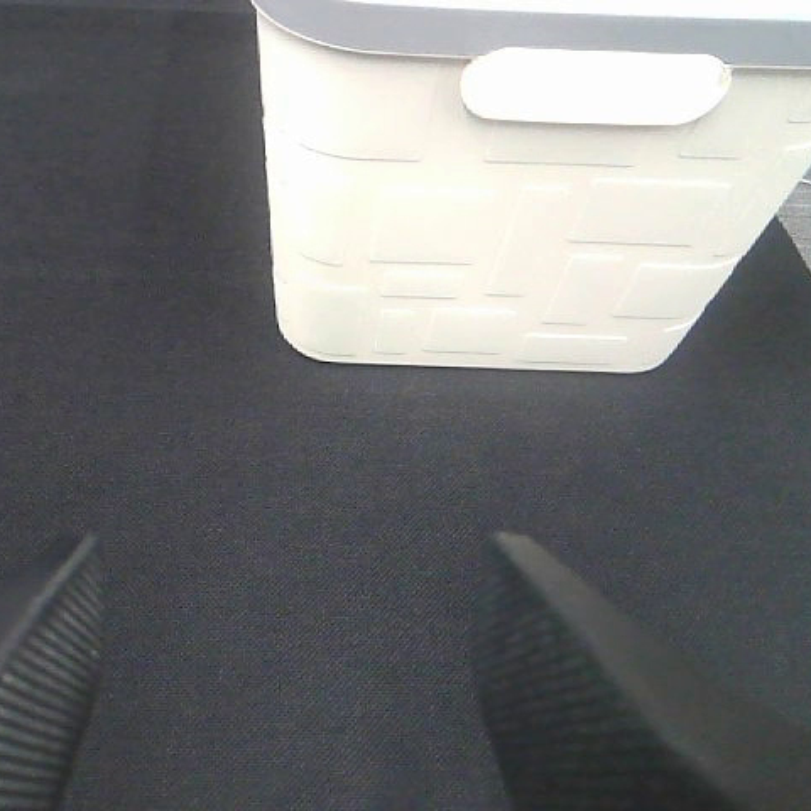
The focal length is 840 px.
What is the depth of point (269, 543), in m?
0.380
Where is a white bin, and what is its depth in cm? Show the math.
Position in the image: (492, 237)
Edges: (267, 186), (794, 186)
Size in the image = 794 − 267 = 527 px
True size ≈ 21.0 cm
Depth = focal length × true size / size in the image = 840 × 21.0 / 527 = 33.5 cm
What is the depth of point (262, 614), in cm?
35.9
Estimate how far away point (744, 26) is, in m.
0.277
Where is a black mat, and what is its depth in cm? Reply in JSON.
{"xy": [4, 254], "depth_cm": 49.1}
